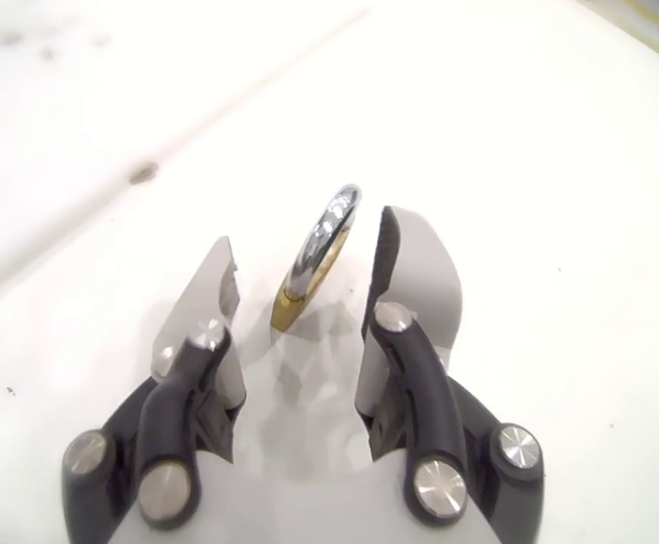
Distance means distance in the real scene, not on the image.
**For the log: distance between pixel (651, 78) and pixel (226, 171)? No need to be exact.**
33 centimetres

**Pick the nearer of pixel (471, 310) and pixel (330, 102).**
Pixel (471, 310)

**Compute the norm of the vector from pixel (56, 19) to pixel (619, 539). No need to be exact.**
38 centimetres

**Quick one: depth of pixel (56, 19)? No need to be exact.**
19 centimetres

